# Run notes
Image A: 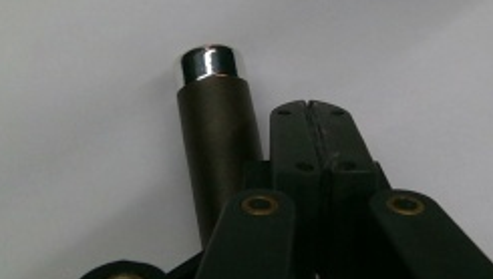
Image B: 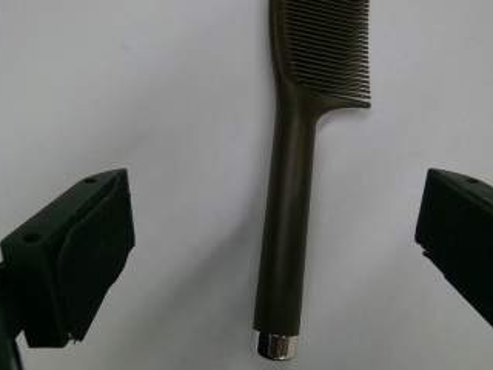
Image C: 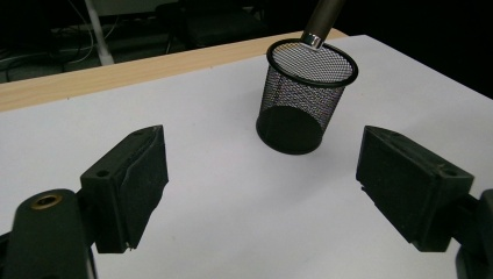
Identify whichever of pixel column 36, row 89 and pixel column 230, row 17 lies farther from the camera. pixel column 230, row 17
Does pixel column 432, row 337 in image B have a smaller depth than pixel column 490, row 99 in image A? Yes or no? no
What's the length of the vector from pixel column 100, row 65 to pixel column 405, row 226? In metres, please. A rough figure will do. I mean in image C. 1.70 m
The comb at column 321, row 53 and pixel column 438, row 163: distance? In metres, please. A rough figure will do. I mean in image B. 0.08 m
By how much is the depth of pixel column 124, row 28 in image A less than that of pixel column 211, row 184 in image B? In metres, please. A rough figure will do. 0.02 m
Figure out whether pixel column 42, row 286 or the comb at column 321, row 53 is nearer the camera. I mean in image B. pixel column 42, row 286
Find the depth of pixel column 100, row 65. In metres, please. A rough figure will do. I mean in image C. 1.45 m
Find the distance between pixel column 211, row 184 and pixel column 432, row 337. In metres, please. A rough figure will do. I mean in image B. 0.12 m
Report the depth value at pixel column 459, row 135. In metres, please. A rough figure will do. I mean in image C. 0.35 m
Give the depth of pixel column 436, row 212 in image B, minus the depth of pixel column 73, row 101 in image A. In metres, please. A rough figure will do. -0.04 m
